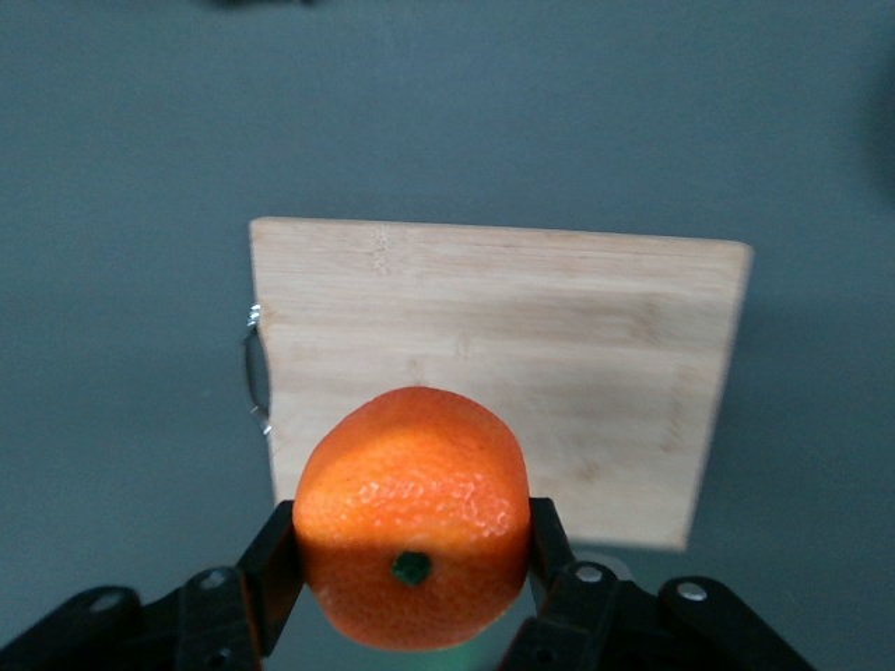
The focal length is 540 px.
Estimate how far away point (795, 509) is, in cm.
41.5
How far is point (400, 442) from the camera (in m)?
0.14
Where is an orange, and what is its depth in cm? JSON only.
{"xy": [414, 519], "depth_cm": 12.8}
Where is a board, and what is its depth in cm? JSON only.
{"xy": [561, 348], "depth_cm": 37.7}
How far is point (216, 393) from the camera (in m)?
0.43
